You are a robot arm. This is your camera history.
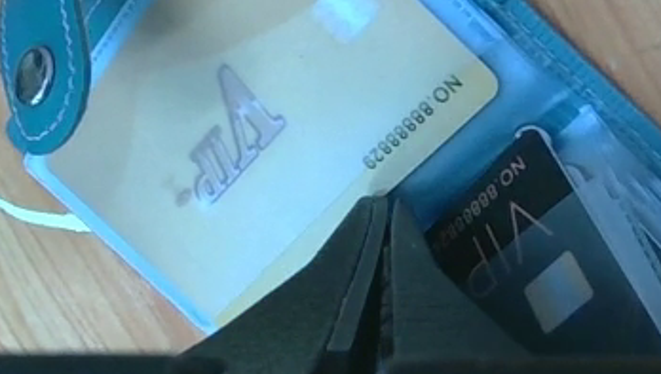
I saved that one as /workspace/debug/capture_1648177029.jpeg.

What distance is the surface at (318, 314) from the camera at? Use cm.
9.3
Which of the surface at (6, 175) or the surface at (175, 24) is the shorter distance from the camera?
surface at (175, 24)
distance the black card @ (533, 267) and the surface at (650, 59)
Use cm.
3.8
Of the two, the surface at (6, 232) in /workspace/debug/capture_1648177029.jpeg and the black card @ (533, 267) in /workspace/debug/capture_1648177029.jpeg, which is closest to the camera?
black card @ (533, 267) in /workspace/debug/capture_1648177029.jpeg
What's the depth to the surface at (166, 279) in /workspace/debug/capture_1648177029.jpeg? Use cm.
17.8
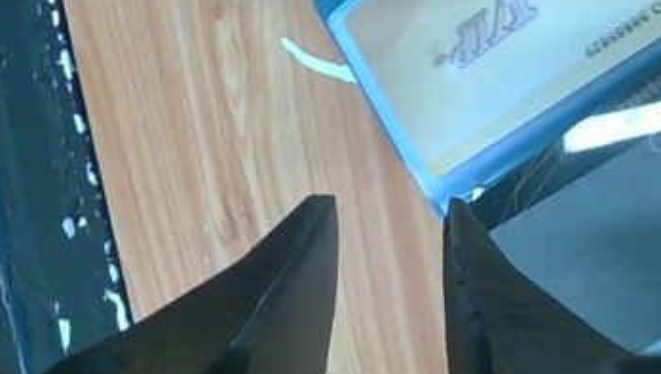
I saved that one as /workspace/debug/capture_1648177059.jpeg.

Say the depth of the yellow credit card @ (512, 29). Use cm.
20.5
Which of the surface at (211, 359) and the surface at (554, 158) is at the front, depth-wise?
surface at (211, 359)
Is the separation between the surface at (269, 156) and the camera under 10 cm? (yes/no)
No
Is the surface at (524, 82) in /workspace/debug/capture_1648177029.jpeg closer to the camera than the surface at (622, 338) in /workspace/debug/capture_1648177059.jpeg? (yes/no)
Yes
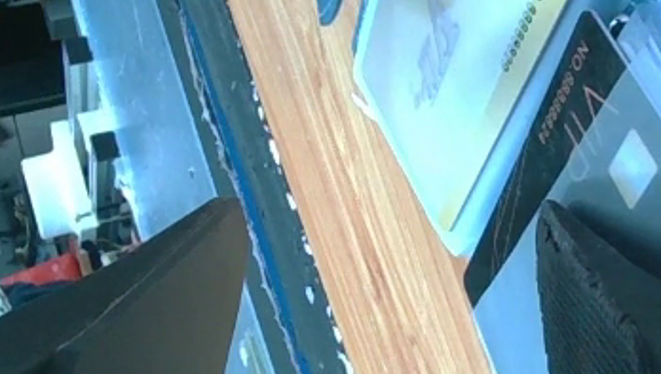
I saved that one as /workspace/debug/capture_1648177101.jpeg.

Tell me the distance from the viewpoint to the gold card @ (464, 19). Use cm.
16.3
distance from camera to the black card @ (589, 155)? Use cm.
13.2
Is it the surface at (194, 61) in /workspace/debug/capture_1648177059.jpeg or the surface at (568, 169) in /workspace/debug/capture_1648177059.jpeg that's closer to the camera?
surface at (568, 169) in /workspace/debug/capture_1648177059.jpeg
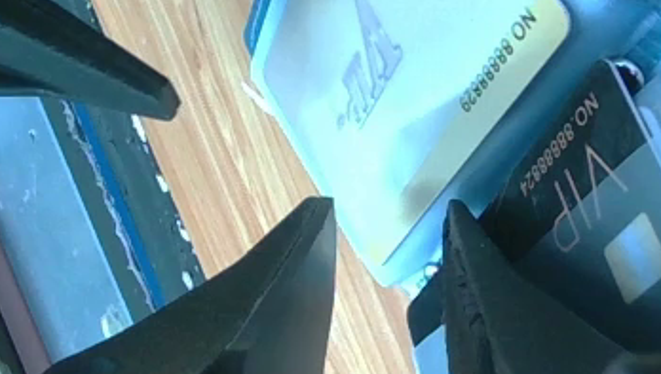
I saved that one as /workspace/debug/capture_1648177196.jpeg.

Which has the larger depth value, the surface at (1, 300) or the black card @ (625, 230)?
surface at (1, 300)
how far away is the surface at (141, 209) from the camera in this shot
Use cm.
35.1
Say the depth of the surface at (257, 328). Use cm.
9.0
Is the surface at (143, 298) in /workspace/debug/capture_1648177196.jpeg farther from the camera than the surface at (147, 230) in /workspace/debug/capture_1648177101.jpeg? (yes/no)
No
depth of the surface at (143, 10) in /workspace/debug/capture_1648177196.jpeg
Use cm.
27.3
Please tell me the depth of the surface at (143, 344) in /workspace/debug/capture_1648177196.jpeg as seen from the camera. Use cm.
8.6
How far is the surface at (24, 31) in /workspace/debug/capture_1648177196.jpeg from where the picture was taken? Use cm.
14.4
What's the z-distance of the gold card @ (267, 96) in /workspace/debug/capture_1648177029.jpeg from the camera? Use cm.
14.7
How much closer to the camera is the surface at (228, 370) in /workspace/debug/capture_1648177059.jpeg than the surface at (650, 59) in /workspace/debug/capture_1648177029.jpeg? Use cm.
4.8
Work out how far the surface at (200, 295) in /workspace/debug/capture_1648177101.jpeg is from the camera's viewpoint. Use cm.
12.5
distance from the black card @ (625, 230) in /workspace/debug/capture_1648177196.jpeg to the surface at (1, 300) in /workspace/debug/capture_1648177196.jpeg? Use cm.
67.3
